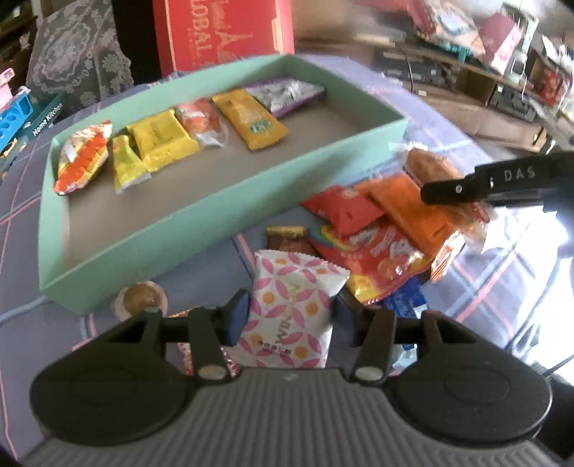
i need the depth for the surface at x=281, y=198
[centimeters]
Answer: The surface at x=281, y=198 sits about 22.8 cm away.
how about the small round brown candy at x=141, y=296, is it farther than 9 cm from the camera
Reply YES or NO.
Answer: YES
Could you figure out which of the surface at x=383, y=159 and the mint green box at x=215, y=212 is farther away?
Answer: The surface at x=383, y=159 is further.
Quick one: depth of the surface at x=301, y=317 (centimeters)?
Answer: Somewhere near 12.0 cm.
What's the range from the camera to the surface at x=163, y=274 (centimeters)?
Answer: Close to 20.2 cm.
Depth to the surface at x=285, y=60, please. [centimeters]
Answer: The surface at x=285, y=60 sits about 36.9 cm away.
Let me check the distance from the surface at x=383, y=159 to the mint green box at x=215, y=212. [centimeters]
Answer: Roughly 20.3 cm in a straight line.
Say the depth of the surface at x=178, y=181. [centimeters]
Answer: Around 25.9 cm.
